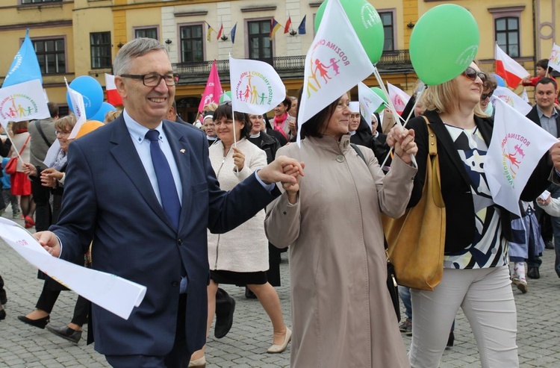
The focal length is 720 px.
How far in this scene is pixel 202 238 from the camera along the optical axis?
3109mm

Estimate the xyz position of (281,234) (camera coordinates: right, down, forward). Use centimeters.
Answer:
(1, 24, 342)

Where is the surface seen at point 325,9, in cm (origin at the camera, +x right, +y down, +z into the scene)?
(22, -82, 338)

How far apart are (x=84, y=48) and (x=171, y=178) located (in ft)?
127

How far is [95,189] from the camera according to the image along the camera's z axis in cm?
292

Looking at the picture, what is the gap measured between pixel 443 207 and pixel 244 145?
8.60 feet

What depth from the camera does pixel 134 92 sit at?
3012 millimetres

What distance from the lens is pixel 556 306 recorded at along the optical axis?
7008 mm

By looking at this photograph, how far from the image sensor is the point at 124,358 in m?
2.88

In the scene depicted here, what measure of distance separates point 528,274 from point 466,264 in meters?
5.14

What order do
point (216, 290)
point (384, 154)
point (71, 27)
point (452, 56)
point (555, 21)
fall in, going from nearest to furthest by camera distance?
point (452, 56) → point (216, 290) → point (384, 154) → point (555, 21) → point (71, 27)

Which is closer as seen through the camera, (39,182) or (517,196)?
(517,196)

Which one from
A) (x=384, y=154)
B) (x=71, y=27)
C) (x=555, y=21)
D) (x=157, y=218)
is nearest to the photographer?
(x=157, y=218)

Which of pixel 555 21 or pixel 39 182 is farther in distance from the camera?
pixel 555 21

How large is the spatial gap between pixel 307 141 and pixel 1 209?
500 inches

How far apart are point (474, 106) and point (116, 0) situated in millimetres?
37710

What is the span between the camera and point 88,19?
3950 cm

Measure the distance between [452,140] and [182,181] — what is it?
61.4 inches

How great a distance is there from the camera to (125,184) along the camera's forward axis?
9.59ft

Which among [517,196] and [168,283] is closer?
[168,283]

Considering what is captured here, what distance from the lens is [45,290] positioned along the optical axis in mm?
6609

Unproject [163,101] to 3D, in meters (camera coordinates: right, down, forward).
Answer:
(-0.49, -0.35, 3.04)

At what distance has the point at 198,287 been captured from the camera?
3043 millimetres
